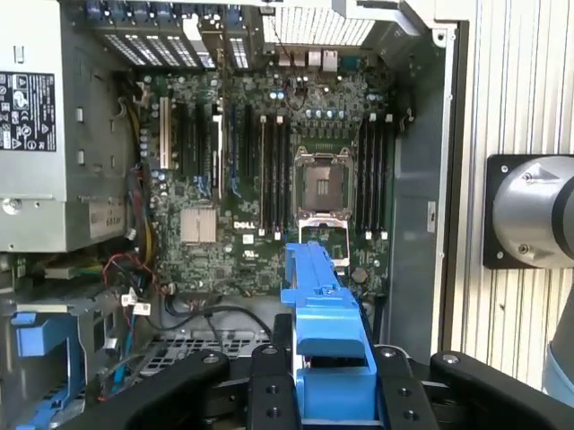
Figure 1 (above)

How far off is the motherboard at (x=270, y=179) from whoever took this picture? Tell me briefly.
18.1 inches or so.
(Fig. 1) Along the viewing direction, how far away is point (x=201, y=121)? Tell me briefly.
17.8 inches, roughly.
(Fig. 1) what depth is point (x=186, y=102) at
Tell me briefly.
About 17.7 inches from the camera.
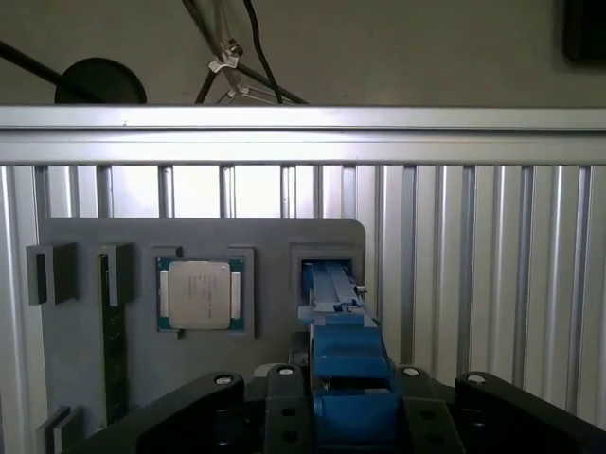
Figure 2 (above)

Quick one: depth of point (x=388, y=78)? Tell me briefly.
Depth: 40.4 inches.
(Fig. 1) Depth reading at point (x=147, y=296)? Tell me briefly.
17.1 inches from the camera.
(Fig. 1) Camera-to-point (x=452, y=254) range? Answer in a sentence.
The camera is 13.0 inches from point (x=452, y=254).
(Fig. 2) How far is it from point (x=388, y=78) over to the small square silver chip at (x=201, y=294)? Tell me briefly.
About 38.1 inches.
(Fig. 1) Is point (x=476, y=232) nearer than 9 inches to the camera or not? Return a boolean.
False
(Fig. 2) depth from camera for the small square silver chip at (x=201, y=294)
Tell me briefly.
Estimated at 9.0 inches.
